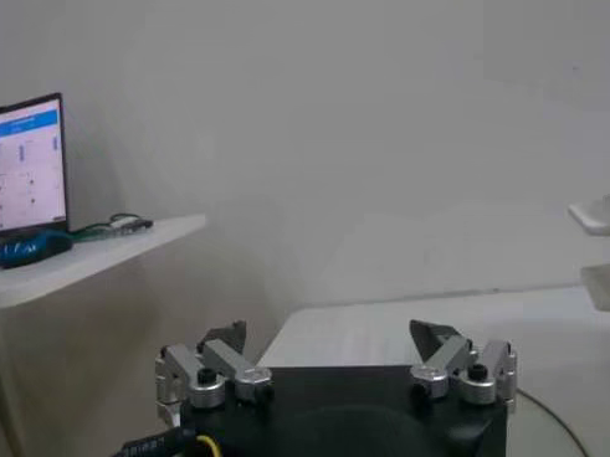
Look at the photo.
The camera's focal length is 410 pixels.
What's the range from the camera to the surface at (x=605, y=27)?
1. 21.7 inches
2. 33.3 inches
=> 1
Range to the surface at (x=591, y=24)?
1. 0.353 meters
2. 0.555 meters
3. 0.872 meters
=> 2
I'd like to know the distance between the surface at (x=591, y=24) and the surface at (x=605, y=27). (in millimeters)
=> 18 millimeters.
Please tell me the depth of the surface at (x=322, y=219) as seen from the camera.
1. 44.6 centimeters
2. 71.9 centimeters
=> 2
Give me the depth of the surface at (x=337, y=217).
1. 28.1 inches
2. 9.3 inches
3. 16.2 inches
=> 1
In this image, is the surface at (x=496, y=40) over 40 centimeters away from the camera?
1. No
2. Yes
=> 2
